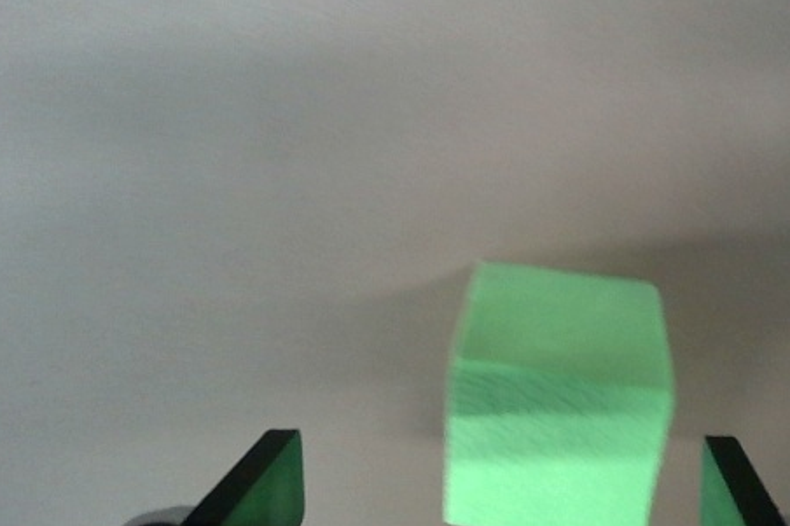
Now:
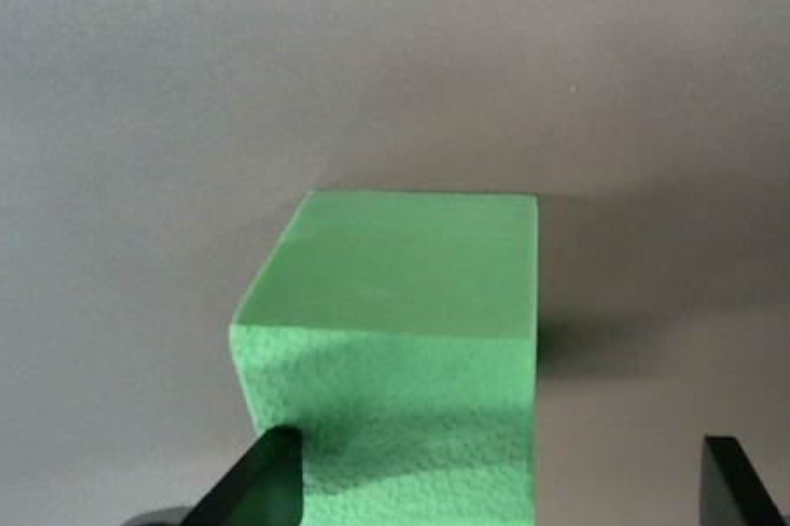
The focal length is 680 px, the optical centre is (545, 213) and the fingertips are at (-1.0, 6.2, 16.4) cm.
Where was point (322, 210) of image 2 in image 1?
[495, 278]
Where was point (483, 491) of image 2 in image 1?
[608, 509]
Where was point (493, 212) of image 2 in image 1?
[626, 291]
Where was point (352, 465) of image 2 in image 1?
[513, 477]
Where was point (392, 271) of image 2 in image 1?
[559, 331]
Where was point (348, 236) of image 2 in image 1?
[520, 300]
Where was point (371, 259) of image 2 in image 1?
[542, 320]
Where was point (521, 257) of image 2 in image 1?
[652, 329]
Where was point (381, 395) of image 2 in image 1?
[551, 423]
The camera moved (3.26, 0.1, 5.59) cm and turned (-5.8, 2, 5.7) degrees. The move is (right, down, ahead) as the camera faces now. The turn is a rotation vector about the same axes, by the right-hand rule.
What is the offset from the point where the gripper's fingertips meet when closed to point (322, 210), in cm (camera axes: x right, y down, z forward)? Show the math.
In image 1: (495, 278)
Lens distortion: small
Without the rotation = (495, 278) rotated by (5.8, -2, -5.7) degrees = (475, 215)
Disparity in x = 475 - 322 = 153 px
Pixels from centre = 475 - 545 = -70 px
Depth = (focal length × move right - pixels from centre × move ahead) / disparity = (680 × 3.26 - (-70) × 5.59) / 153 = (2216.8 - (-391.3)) / 153 = 2608.1 / 153 = 17.0 cm
Right of the camera = (x - centre x) × depth / focal length = (322 - 545) × 17.0 / 680 = -5.6 cm
Down from the camera = (y - centre y) × depth / focal length = (210 - 213) × 17.0 / 680 = -0.1 cm
Offset = (right, down, depth) - fingertips = (-5.6, -0.1, 17.0) - (-1.0, 6.2, 16.4) = (-4.6, -6.3, 0.6) cm
If I closed now, would that point be between the fingertips? no
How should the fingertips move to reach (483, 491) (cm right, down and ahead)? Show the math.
In image 1: (608, 509)
Lens distortion: small
Without the rotation = (608, 509) rotated by (5.8, -2, -5.7) degrees = (607, 423)
Disparity in x = 607 - 483 = 124 px
Pixels from centre = 607 - 545 = 62 px
Depth = (focal length × move right - pixels from centre × move ahead) / disparity = (680 × 3.26 - 62 × 5.59) / 124 = (2216.8 - 346.58) / 124 = 1870.22 / 124 = 15.1 cm
Right of the camera = (x - centre x) × depth / focal length = (483 - 545) × 15.1 / 680 = -1.4 cm
Down from the camera = (y - centre y) × depth / focal length = (491 - 213) × 15.1 / 680 = 6.2 cm
Offset = (right, down, depth) - fingertips = (-1.4, 6.2, 15.1) - (-1.0, 6.2, 16.4) = (-0.4, 0.0, -1.3) cm
If I closed now, would that point be between the fingertips? yes
